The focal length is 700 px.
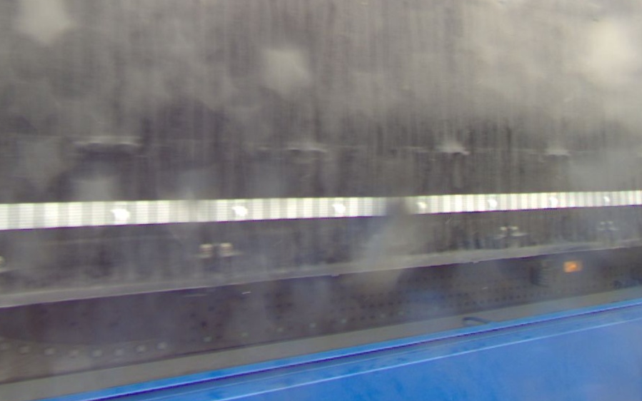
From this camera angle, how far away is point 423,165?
218 centimetres

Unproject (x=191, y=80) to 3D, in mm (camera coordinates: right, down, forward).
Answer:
(-313, -275, 1644)

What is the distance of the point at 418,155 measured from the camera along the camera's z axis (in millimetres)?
2137

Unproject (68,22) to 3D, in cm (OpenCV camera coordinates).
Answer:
(-56, -38, 146)

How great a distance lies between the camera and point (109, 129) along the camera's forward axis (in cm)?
152

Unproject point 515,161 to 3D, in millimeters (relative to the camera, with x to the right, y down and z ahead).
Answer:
(628, -133, 2480)

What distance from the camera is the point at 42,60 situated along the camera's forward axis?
1.41m

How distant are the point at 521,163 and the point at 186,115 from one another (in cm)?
130

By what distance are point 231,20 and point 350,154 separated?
514mm

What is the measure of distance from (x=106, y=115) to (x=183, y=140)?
0.64ft

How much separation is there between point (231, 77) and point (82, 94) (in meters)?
0.40

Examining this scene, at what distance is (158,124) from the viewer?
163 centimetres

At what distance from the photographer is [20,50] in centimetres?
139

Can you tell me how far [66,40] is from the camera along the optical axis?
1438 millimetres

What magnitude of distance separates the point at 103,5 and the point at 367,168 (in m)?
0.86

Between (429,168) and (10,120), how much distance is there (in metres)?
1.25

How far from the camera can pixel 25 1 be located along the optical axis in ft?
4.48

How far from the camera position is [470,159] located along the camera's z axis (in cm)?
232
